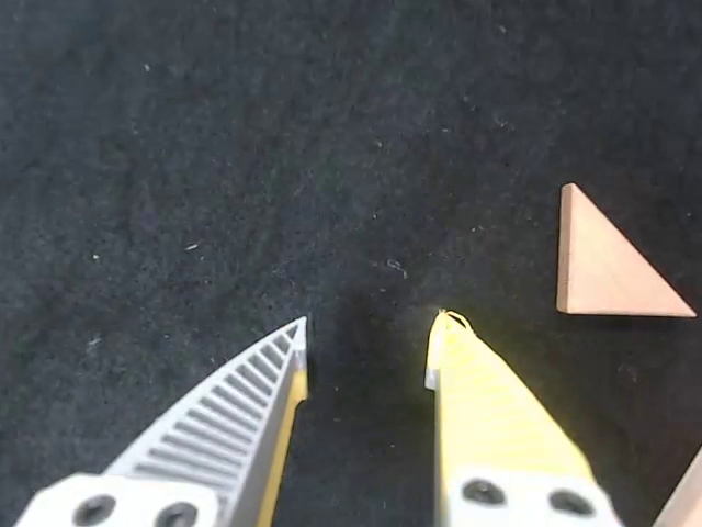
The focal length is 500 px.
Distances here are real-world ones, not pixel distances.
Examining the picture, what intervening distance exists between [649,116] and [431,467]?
0.116 meters

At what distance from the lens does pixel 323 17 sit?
0.142 m

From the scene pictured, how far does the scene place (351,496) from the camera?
14.1cm

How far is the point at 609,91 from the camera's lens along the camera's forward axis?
5.58 inches

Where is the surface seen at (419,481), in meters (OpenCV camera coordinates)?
(0.023, 0.063, 0.141)

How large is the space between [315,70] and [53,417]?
0.123m

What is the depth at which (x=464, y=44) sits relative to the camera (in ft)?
0.465

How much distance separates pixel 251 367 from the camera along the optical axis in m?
0.108

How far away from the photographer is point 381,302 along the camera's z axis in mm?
141

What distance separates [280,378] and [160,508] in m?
0.039

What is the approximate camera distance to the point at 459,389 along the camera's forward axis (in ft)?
0.337

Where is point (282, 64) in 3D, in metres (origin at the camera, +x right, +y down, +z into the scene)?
(-0.016, -0.055, 0.142)

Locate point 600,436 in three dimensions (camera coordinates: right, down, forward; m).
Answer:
(0.073, 0.050, 0.141)

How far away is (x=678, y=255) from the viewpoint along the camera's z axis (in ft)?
0.463

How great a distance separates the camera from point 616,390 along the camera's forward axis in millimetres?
141

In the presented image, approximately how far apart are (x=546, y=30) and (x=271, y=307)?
4.36 inches

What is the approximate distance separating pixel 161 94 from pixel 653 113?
0.458 feet

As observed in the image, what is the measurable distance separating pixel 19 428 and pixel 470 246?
0.138m
